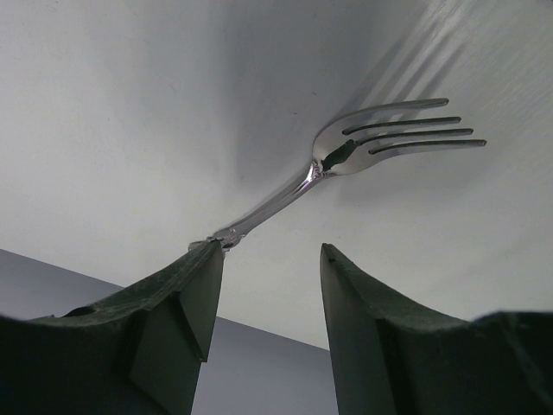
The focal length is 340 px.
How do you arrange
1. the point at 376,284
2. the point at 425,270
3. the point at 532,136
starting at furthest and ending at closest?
1. the point at 425,270
2. the point at 532,136
3. the point at 376,284

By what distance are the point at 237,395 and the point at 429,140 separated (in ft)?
1.152

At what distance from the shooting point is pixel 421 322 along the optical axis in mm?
66

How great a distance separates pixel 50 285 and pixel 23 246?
0.076 m

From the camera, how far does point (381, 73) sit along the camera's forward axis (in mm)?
110

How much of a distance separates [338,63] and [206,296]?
90 millimetres

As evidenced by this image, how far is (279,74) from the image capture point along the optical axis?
0.117m

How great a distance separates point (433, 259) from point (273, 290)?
0.411 ft

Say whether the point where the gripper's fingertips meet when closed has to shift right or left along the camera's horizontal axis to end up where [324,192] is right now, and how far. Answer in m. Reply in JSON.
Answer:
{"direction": "right", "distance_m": 0.026}

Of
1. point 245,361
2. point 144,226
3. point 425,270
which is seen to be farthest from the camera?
point 245,361

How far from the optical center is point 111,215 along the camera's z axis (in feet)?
0.724

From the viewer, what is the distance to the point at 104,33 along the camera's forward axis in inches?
4.60

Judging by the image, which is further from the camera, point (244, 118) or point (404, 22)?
point (244, 118)

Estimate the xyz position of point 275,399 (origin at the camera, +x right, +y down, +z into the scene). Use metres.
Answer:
(-0.006, 0.215, 0.382)

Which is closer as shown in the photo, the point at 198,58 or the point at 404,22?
the point at 404,22

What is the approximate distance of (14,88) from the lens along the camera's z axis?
146 mm

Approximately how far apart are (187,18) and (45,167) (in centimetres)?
13.8

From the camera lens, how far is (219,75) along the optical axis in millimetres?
122

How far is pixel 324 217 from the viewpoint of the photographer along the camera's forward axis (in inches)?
7.03

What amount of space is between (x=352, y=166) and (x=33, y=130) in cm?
15.7

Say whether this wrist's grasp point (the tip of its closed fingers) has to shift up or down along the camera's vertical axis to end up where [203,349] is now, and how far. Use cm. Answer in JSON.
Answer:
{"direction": "down", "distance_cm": 3.1}

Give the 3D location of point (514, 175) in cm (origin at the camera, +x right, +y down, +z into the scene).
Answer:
(9.3, -1.4, 13.2)

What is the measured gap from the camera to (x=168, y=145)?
15.7 cm

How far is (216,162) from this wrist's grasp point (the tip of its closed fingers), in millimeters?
48

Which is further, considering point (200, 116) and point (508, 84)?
point (200, 116)

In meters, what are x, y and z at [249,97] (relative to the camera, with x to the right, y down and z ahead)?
(-0.012, -0.043, 0.127)

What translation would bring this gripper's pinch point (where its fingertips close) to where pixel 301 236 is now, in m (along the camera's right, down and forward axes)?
(0.017, -0.001, 0.048)
